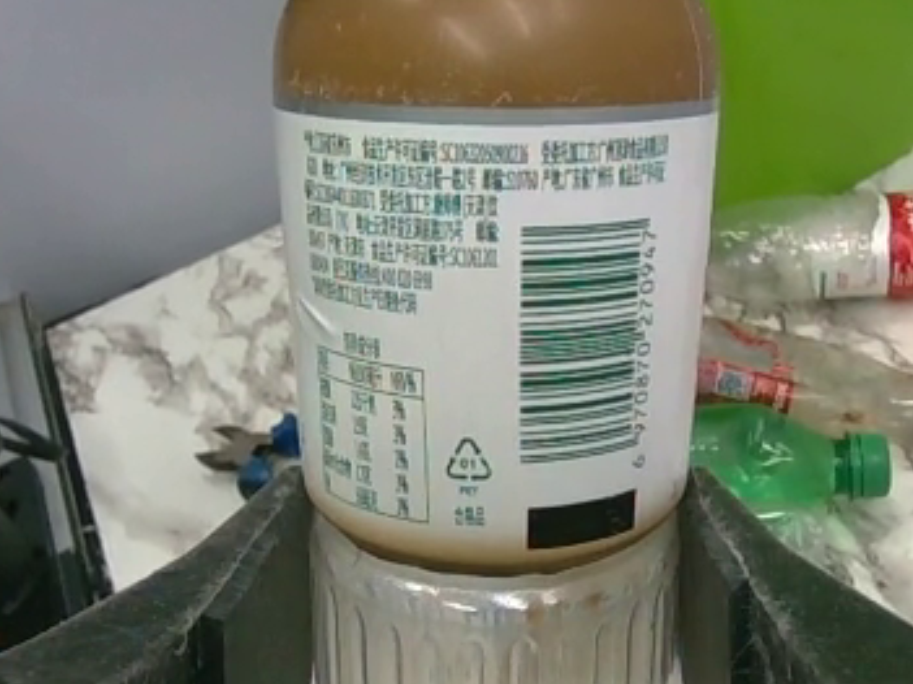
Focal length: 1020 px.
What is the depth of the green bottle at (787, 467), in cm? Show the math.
Actual span ≈ 4.3 cm
Opposite edges: (776, 517), (798, 426)
Apparent span = sqrt((798 - 776)^2 + (517 - 426)^2) = 94 px
Depth = focal length * actual span / apparent span = 1020 * 4.3 / 94 = 46.7 cm
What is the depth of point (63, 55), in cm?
68.4
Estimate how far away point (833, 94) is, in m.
0.611
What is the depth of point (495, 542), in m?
0.113
